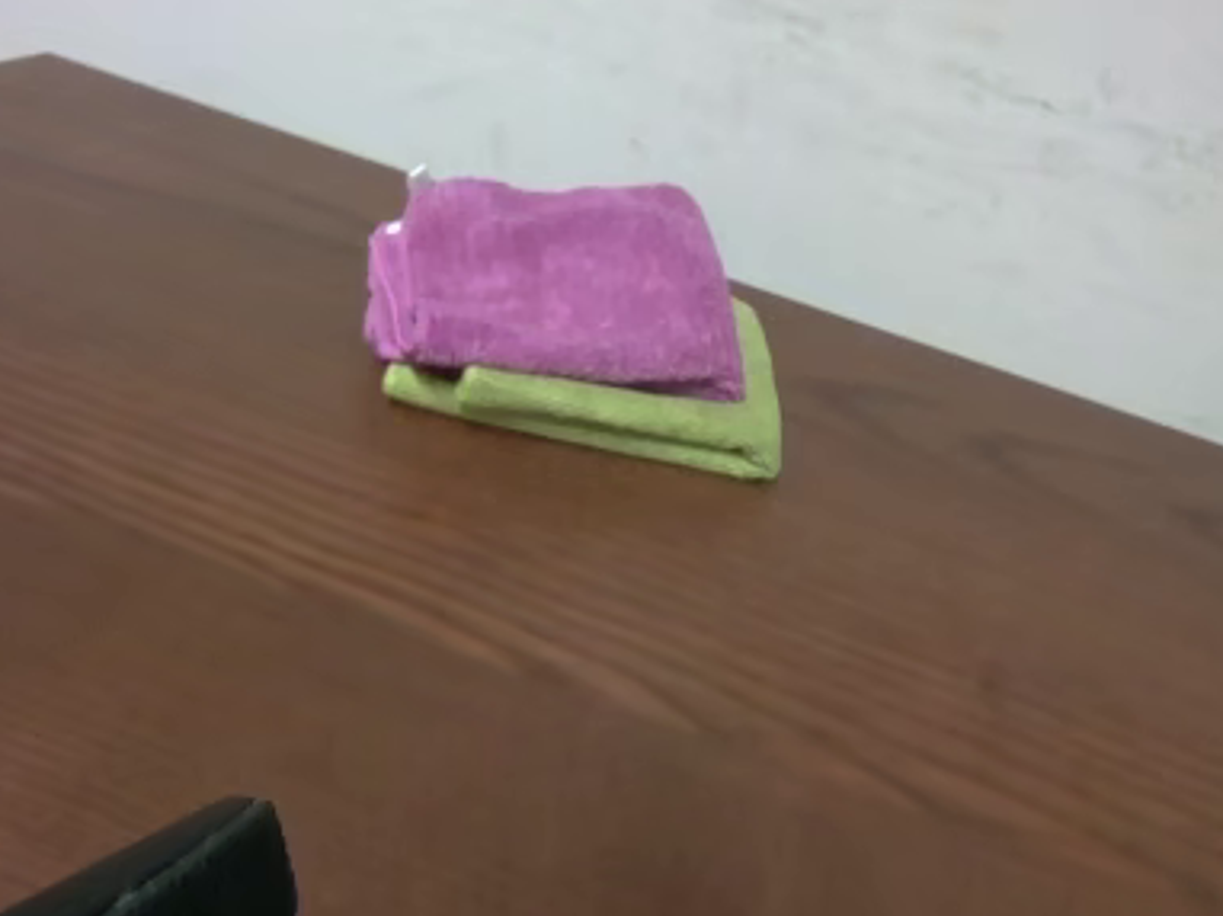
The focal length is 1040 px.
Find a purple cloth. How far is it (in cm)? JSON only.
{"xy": [565, 283], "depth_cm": 45.1}
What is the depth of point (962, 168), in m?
0.60
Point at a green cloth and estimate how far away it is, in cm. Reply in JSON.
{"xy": [712, 437], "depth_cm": 44.0}
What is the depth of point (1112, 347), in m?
0.64
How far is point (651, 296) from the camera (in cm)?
45.5
